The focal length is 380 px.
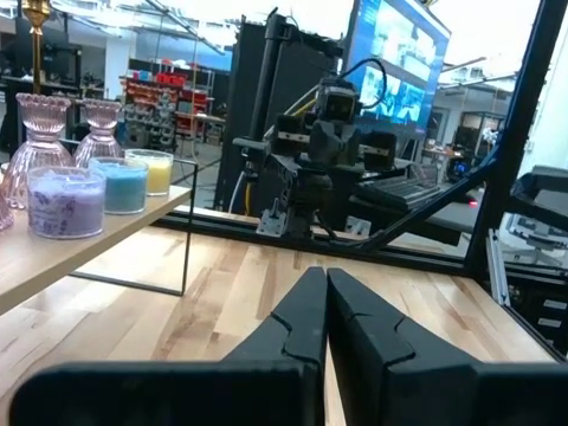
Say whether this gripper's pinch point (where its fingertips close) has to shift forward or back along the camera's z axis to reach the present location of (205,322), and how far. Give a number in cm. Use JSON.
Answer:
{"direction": "forward", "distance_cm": 35.6}

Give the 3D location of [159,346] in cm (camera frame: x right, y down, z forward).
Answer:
(-13.4, 14.2, 41.0)

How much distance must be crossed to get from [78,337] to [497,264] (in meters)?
0.67

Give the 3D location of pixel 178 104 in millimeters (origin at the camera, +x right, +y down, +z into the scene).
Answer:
(-1114, -1139, 4057)

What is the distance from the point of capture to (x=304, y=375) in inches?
1.42

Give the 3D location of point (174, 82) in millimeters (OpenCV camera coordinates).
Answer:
(-1133, -1354, 3991)

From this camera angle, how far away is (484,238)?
2.335 feet

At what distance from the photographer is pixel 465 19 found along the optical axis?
3564 mm

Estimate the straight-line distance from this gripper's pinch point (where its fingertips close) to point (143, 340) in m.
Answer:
0.37

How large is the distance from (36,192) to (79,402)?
28.7 cm

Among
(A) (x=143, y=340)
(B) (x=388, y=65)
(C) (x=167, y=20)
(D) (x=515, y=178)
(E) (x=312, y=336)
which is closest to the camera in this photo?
(E) (x=312, y=336)

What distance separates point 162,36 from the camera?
154.42 inches

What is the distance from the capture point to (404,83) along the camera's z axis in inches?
46.84

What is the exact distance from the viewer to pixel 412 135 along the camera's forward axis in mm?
1342

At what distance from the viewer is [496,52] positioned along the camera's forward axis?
357.0 cm

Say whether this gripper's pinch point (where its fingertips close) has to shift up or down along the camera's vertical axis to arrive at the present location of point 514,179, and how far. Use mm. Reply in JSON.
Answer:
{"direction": "up", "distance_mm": 81}

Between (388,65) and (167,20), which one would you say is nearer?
(388,65)

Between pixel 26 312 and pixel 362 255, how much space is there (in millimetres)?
537

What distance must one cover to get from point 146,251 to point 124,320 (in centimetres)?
19.3

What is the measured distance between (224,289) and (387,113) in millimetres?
845

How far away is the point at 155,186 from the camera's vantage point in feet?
1.45

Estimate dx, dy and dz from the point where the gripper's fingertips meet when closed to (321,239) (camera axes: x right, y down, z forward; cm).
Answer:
(6.4, 3.5, 67.8)

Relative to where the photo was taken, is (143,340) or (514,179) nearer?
(143,340)

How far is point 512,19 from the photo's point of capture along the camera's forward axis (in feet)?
11.31

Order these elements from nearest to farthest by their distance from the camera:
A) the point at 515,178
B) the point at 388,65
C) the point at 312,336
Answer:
the point at 312,336, the point at 515,178, the point at 388,65

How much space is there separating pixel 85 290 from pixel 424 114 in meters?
1.25
